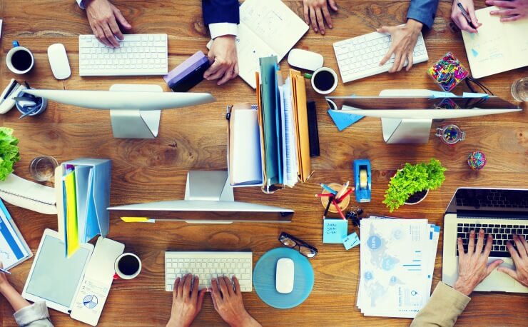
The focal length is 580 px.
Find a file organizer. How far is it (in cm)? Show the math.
Location: (271, 133)
Edges: (262, 190), (275, 57)
Size in pixels = sqrt((275 - 262)**2 + (190 - 57)**2) = 134 px
True size ~ 35.4 cm
Distance = focal length * true size / size in pixels = 580 * 35.4 / 134 = 153.2 cm
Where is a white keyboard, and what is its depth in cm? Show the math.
Location: (369, 55)
Edges: (337, 60), (424, 47)
Size in pixels = sqrt((424 - 337)**2 + (60 - 47)**2) = 88 px
True size ~ 27.3 cm
Distance = focal length * true size / size in pixels = 580 * 27.3 / 88 = 179.9 cm
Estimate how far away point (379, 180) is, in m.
1.820
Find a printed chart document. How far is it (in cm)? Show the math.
Location: (396, 265)
Edges: (387, 316), (404, 219)
Size in pixels = sqrt((404 - 387)**2 + (316 - 219)**2) = 98 px
True size ~ 30.9 cm
Distance = focal length * true size / size in pixels = 580 * 30.9 / 98 = 182.9 cm
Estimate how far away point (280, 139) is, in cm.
153.4
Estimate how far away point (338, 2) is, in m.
1.830
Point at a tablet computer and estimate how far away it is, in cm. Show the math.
Location: (56, 273)
Edges: (48, 306), (63, 241)
Size in pixels = sqrt((63 - 48)**2 + (306 - 241)**2) = 67 px
True size ~ 21.0 cm
Distance = focal length * true size / size in pixels = 580 * 21.0 / 67 = 181.8 cm
